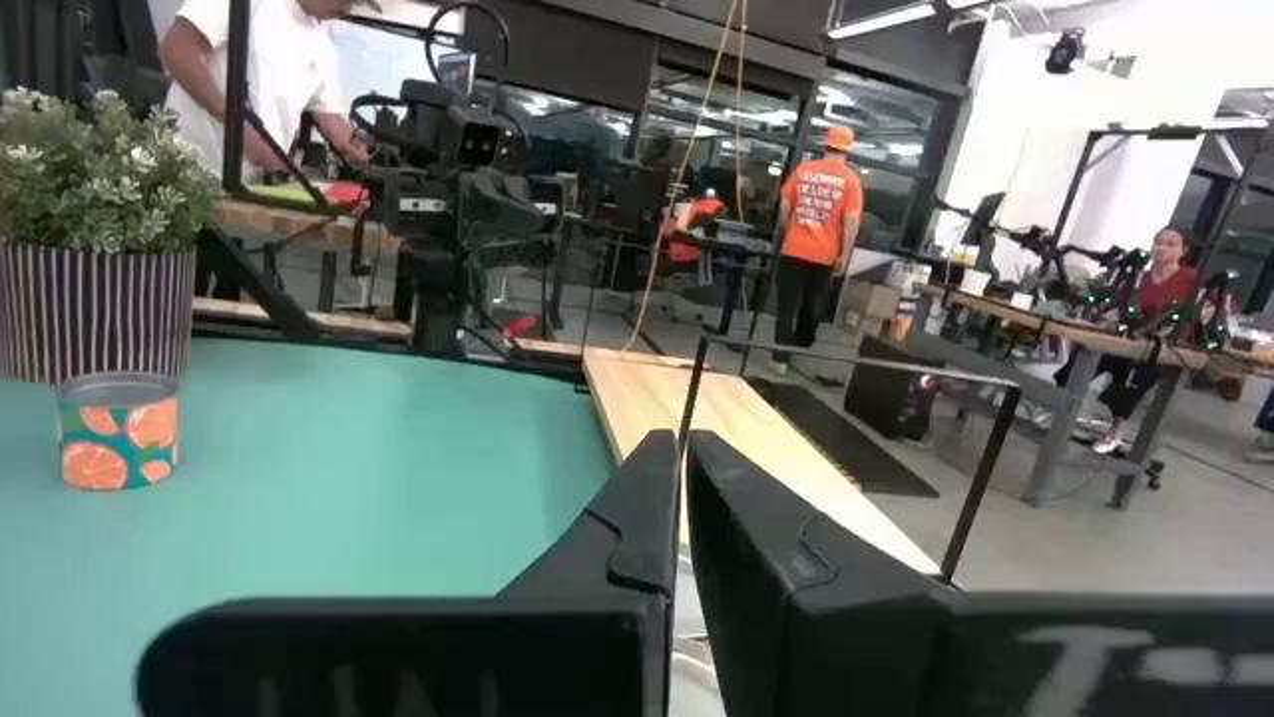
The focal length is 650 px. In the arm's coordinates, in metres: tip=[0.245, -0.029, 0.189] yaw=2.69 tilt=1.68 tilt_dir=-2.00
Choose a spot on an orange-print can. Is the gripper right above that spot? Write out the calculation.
Orange-print can: at (120, 433)
Going straight down, the gripper lands: below the image
Error right in the image ≈ -0.291 m
Error up in the image ≈ 0.257 m
Image right, in the arm's axes = (cos(yaw), sin(yaw)) = (cos(2.69), sin(2.69)) = (-0.900, 0.436)
Image up, in the arm's axes = (-sin(yaw), cos(yaw)) = (-0.436, -0.900)
Move = error right × image right + error up × image up = -0.291 × (-0.900, 0.436) + 0.257 × (-0.436, -0.900) = (0.150, -0.358) m
New position = tip + move = (0.245, -0.029) + (0.150, -0.358) = (0.395, -0.387) m
Distance to move = √(0.150² + (-0.358)²) = 0.388 m
Lined up (within 0.02 m)? 0.388 ≥ 0.02, so no
